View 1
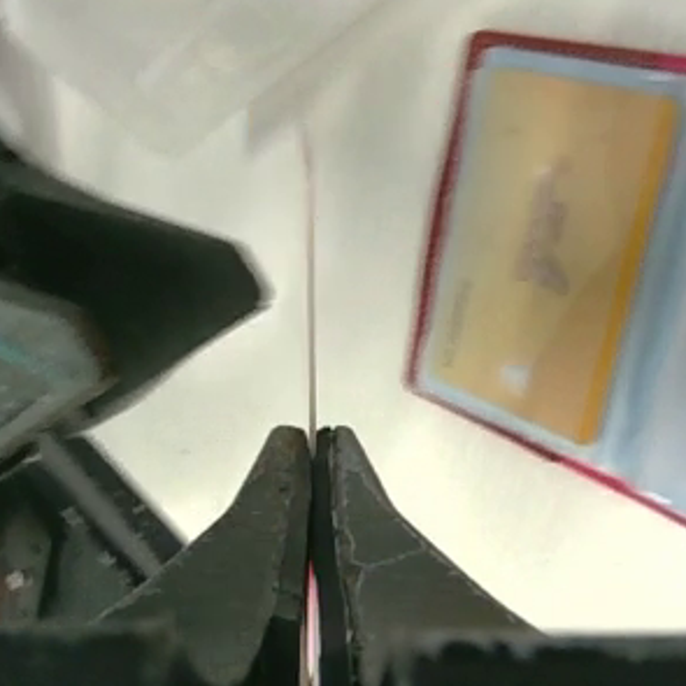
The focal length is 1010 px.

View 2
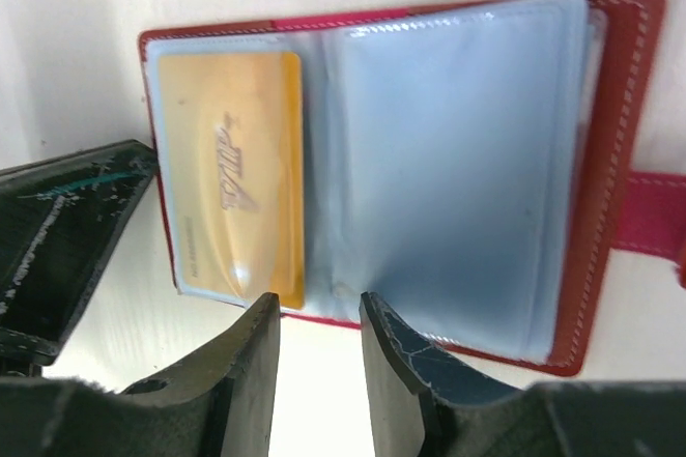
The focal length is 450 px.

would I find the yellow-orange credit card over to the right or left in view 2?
left

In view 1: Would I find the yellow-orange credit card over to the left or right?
right

